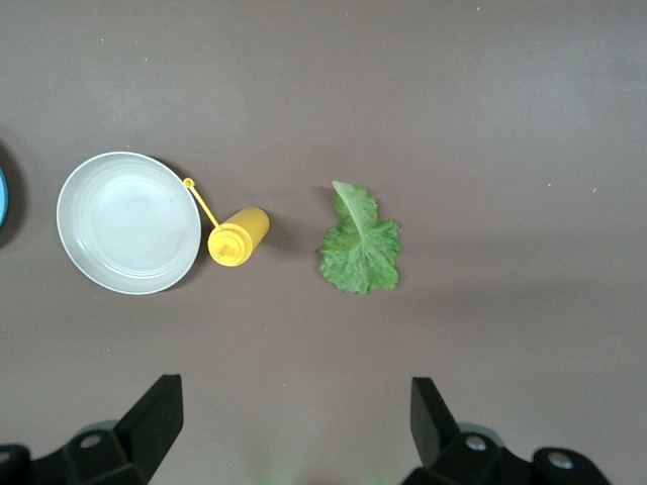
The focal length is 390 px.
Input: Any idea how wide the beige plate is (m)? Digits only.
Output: 0.200
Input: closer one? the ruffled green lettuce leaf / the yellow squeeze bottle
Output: yellow squeeze bottle
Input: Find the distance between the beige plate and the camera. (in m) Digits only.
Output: 0.550
